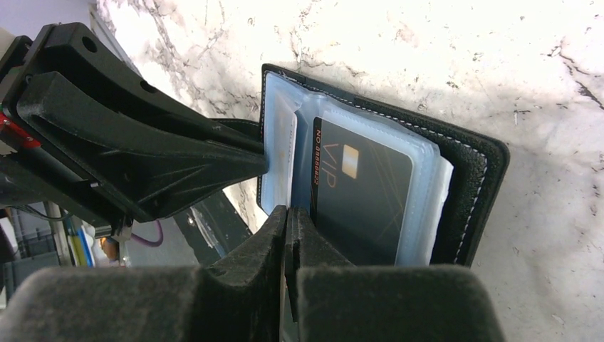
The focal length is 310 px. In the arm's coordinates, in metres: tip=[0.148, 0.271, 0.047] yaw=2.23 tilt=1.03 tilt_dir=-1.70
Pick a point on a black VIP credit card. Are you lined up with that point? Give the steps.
Black VIP credit card: pixel (361, 171)
Where the gripper would land, going straight down: (340, 196)
Gap right in the image ≈ 0.042 m
Gap up in the image ≈ 0.027 m
Image right, in the arm's axes = (cos(yaw), sin(yaw)) = (cos(2.23), sin(2.23)) = (-0.612, 0.790)
Image up, in the arm's axes = (-sin(yaw), cos(yaw)) = (-0.790, -0.612)
Move = gap right × image right + gap up × image up = 0.042 × (-0.612, 0.790) + 0.027 × (-0.790, -0.612) = (-0.047, 0.017) m
Goal = tip + move = (0.148, 0.271) + (-0.047, 0.017) = (0.101, 0.288) m
Length of the move = √((-0.047)² + 0.017²) = 0.050 m
Lined up (within 0.02 m)? 0.050 ≥ 0.02, so no
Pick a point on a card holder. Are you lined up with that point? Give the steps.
Card holder: pixel (476, 153)
Where the gripper would land, going straight down: (340, 196)
Gap right in the image ≈ 0.077 m
Gap up in the image ≈ 0.037 m
Image right, in the arm's axes = (cos(yaw), sin(yaw)) = (cos(2.23), sin(2.23)) = (-0.612, 0.790)
Image up, in the arm's axes = (-sin(yaw), cos(yaw)) = (-0.790, -0.612)
Move = gap right × image right + gap up × image up = 0.077 × (-0.612, 0.790) + 0.037 × (-0.790, -0.612) = (-0.076, 0.038) m
Goal = tip + move = (0.148, 0.271) + (-0.076, 0.038) = (0.072, 0.309) m
Length of the move = √((-0.076)² + 0.038²) = 0.085 m
Lined up (within 0.02 m)? 0.085 ≥ 0.02, so no
